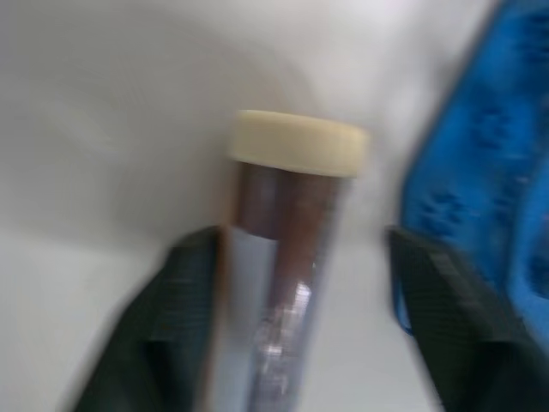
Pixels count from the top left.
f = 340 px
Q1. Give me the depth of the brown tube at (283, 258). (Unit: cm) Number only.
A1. 8.7

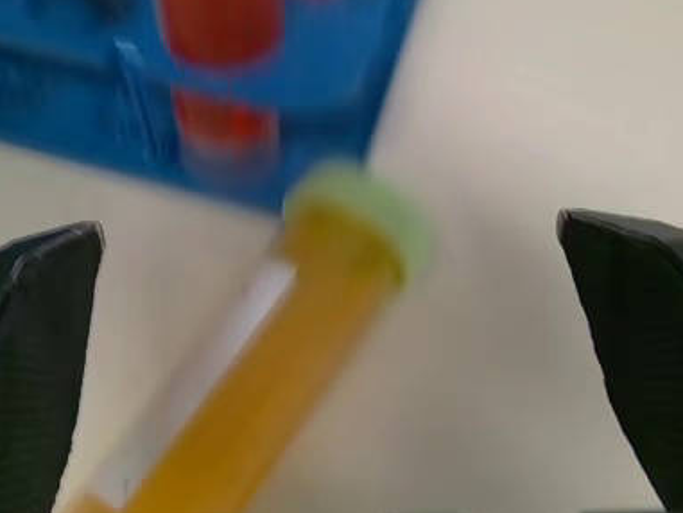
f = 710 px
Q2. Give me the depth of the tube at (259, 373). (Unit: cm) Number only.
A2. 13.6

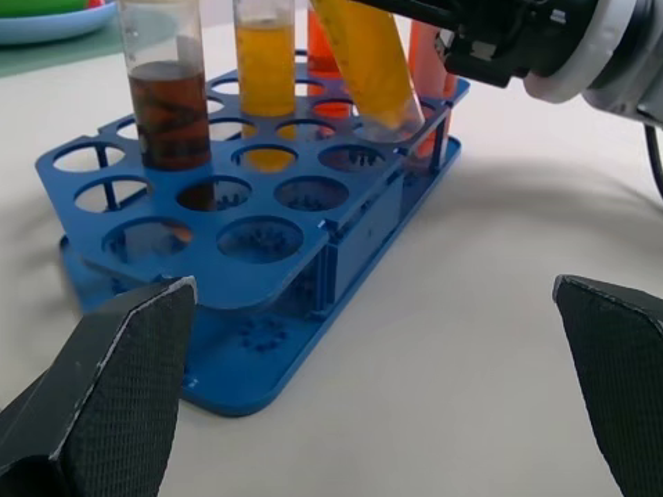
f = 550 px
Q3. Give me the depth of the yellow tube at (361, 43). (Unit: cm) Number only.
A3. 21.9

